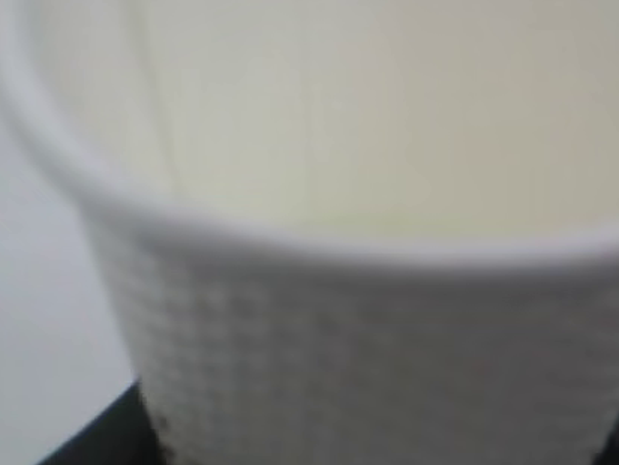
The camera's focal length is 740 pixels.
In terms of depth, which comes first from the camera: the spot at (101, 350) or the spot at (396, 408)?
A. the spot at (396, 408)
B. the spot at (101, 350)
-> A
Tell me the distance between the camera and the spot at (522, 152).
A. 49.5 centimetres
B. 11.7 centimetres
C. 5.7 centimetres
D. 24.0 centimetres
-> B
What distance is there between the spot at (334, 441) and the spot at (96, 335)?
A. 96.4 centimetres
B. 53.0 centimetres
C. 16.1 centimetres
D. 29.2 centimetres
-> D
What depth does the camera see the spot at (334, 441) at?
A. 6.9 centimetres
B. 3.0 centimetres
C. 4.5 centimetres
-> A
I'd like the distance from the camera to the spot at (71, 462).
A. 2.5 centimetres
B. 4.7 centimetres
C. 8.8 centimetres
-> C
